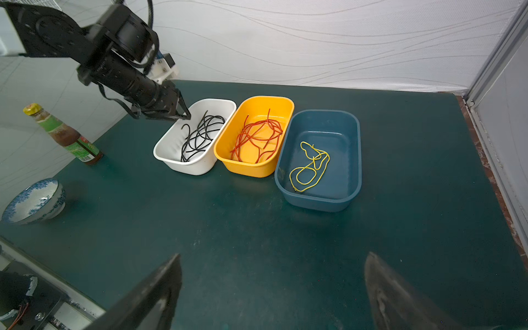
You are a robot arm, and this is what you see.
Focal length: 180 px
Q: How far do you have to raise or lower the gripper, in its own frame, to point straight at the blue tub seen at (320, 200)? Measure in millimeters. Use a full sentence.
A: The TCP, moving up or down in the gripper frame to center on the blue tub seen at (320, 200), needs to go 120 millimeters down.
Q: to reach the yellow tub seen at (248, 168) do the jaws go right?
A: No.
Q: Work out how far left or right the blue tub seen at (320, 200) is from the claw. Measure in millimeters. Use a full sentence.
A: I need to move sideways to line up with the blue tub seen at (320, 200), and the move is 87 millimeters right.
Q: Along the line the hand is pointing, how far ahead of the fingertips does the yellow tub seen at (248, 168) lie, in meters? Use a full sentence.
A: The axial distance from the jaws to the yellow tub seen at (248, 168) is 0.303 meters.
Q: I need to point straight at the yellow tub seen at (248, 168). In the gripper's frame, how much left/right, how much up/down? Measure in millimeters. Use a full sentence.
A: The alignment correction needed for the yellow tub seen at (248, 168) in the end effector's frame is 51 millimeters left and 118 millimeters down.
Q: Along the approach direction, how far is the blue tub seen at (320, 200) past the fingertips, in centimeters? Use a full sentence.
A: Along the tool axis, the blue tub seen at (320, 200) sits beyond the tool tip by 19.8 centimeters.
